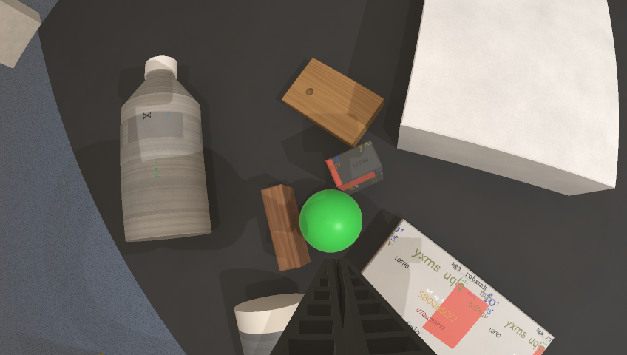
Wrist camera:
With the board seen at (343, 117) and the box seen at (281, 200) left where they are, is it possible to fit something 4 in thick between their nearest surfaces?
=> no
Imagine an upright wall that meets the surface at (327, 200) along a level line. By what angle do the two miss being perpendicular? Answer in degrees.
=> 40°
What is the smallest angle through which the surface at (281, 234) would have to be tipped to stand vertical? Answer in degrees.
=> 90°
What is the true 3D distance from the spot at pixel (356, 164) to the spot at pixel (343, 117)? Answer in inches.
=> 3 in
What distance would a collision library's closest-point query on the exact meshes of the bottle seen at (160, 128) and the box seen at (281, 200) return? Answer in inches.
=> 2 in
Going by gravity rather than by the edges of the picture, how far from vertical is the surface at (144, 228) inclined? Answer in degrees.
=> 80°
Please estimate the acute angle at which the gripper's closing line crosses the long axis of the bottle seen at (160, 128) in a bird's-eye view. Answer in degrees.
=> 80°
